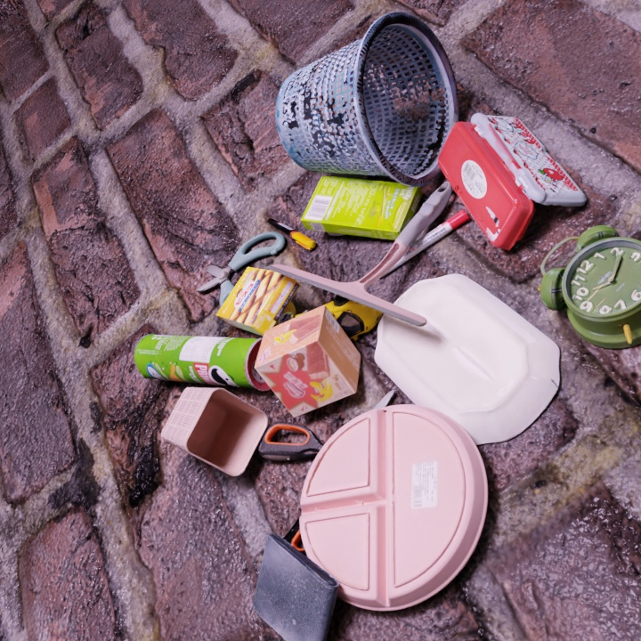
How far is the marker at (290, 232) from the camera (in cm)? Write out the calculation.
Edge pixels: (267, 219), (315, 248)
Actual size parallel to the image plane ≈ 8.6 cm
Size in the image = √((315 - 267)² + (248 - 219)²) = 56 px
Focal length ≈ 820 px
Distance from the camera = focal length · actual size / size in the image = 820 · 8.6 / 56 = 125.9 cm
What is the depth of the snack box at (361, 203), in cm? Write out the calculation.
Edge pixels: (309, 202), (414, 213)
Actual size parallel to the image plane ≈ 15.0 cm
Size in the image = √((414 - 309)² + (213 - 202)²) = 106 px
Distance from the camera = focal length · actual size / size in the image = 820 · 15.0 / 106 = 116.0 cm
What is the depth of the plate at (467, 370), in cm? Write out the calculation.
Edge pixels: (397, 298), (545, 410)
Actual size parallel to the image plane ≈ 21.8 cm
Size in the image = √((545 - 397)² + (410 - 298)²) = 186 px
Distance from the camera = focal length · actual size / size in the image = 820 · 21.8 / 186 = 96.1 cm
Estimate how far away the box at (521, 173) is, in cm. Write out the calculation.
Edge pixels: (452, 125), (524, 232)
Actual size parallel to the image plane ≈ 16.6 cm
Size in the image = √((524 - 452)² + (232 - 125)²) = 129 px
Distance from the camera = focal length · actual size / size in the image = 820 · 16.6 / 129 = 105.5 cm
